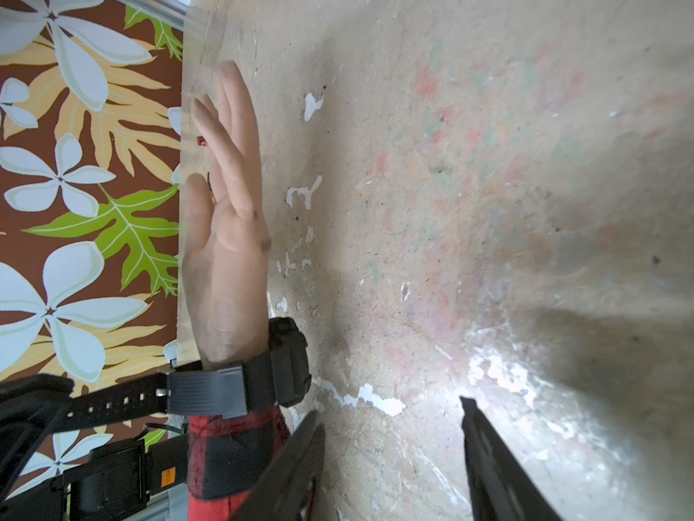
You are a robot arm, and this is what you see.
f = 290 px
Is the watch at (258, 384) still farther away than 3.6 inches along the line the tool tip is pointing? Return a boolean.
false

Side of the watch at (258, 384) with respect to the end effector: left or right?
left

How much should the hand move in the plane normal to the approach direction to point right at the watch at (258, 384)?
left 3.1 inches, down 2.0 inches

